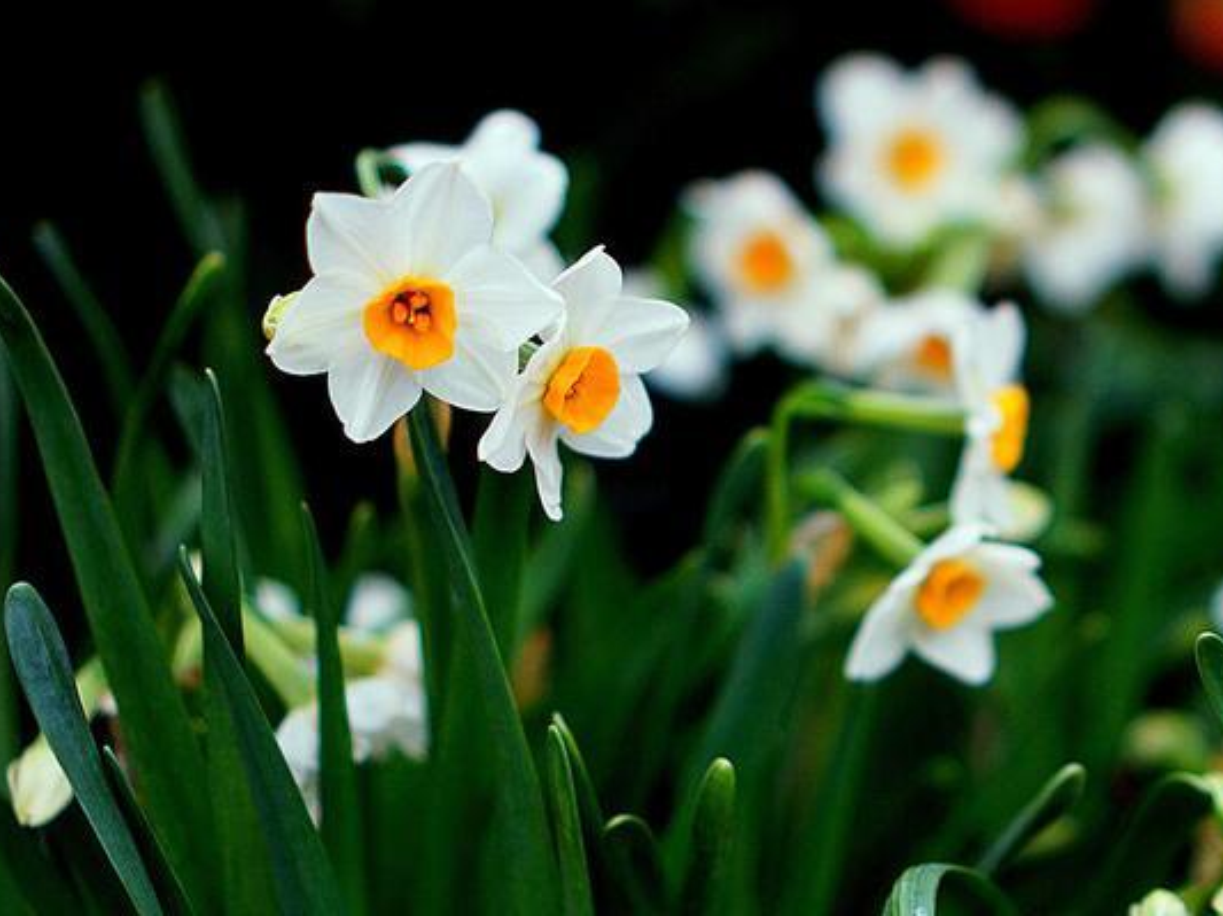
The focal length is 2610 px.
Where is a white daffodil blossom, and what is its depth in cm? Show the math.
Position in the image: (409, 301)
Endpoints: (287, 373), (494, 249)
Apparent span = sqrt((494 - 287)^2 + (373 - 249)^2) = 241 px
True span ≈ 3.3 cm
Distance = focal length * true span / apparent span = 2610 * 3.3 / 241 = 35.7 cm
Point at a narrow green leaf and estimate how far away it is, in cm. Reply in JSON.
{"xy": [104, 584], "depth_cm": 38.8}
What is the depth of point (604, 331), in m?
0.369
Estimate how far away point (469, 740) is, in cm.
41.2
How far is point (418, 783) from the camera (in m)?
0.427
